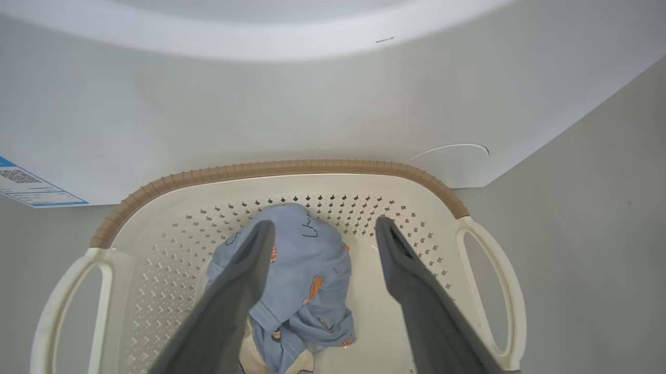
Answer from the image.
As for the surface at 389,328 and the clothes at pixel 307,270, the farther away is the surface at 389,328.
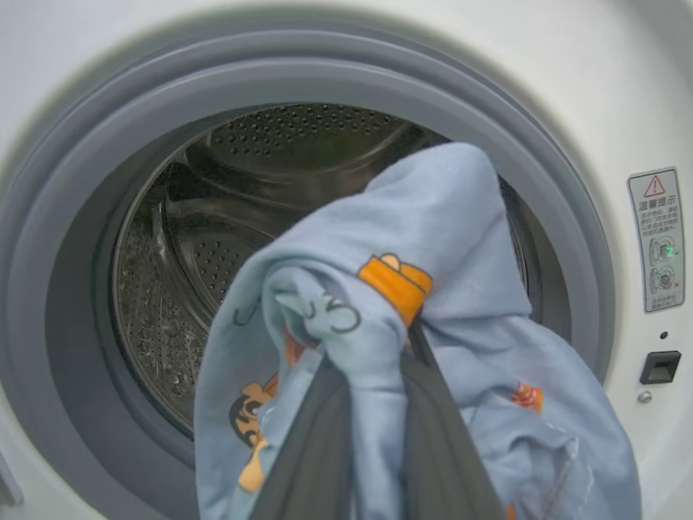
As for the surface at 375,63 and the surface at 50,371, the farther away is the surface at 50,371.
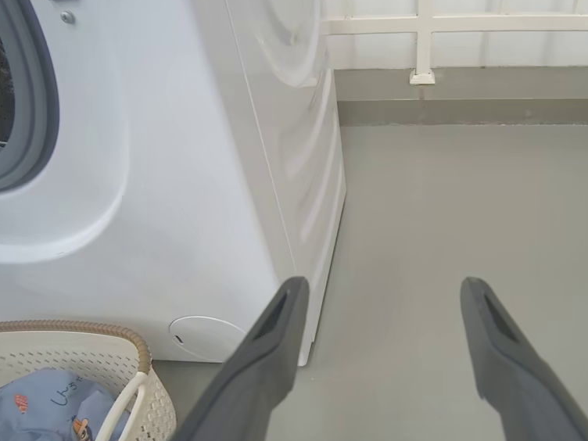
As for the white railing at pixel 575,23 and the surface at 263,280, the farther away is the white railing at pixel 575,23.
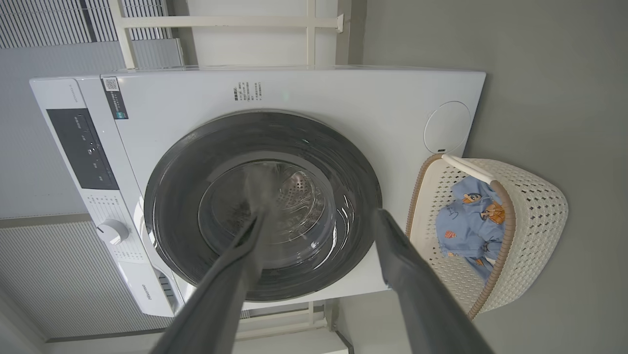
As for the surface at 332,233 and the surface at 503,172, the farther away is the surface at 332,233.
